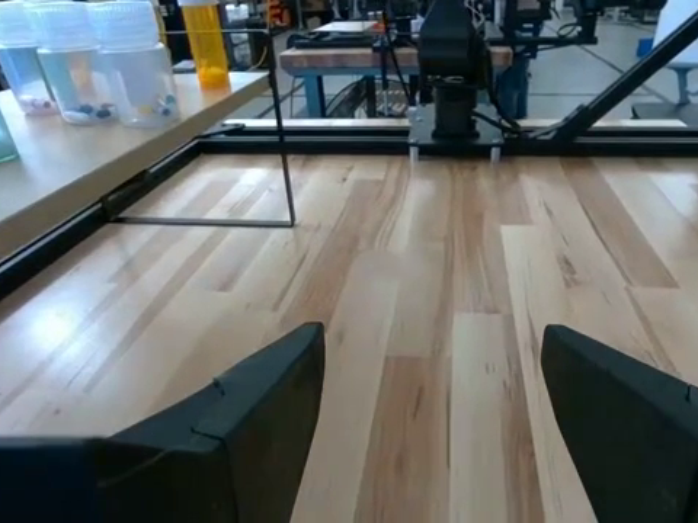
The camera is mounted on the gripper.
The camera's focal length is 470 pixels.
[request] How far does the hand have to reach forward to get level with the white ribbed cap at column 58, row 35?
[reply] roughly 185 millimeters
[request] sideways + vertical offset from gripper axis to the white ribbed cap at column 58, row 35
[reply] 197 millimeters left; 87 millimeters up
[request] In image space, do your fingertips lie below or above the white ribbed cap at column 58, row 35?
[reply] below
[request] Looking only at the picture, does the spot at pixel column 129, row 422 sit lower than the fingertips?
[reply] yes
